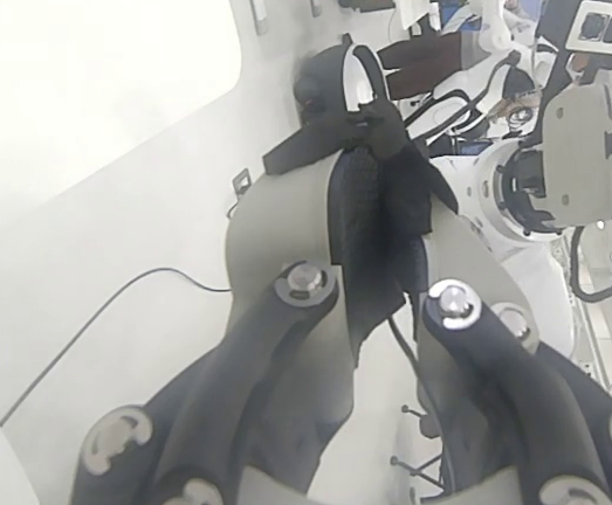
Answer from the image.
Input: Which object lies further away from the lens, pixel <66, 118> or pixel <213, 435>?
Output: pixel <66, 118>
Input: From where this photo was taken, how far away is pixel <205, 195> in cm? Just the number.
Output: 174.7
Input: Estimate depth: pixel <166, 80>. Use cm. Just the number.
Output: 45.0
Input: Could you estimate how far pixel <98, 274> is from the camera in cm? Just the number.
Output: 135.2
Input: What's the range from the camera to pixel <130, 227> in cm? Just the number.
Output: 144.3
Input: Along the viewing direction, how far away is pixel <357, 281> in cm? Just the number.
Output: 11.8
